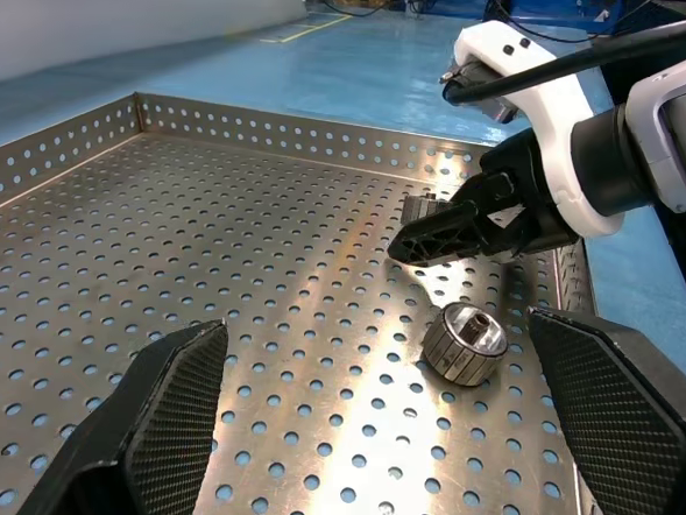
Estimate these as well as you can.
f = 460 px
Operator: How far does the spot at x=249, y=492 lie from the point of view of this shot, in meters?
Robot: About 0.165 m from the camera.
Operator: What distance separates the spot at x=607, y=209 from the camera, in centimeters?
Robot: Estimated at 20.7 cm.
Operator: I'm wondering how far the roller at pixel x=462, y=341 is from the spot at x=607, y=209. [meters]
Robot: Approximately 0.088 m.
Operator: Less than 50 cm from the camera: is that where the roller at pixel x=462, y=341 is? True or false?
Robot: True
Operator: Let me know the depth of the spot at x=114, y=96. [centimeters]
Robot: The camera is 53.4 cm from the spot at x=114, y=96.
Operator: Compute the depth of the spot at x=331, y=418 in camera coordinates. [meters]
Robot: It's about 0.196 m away.
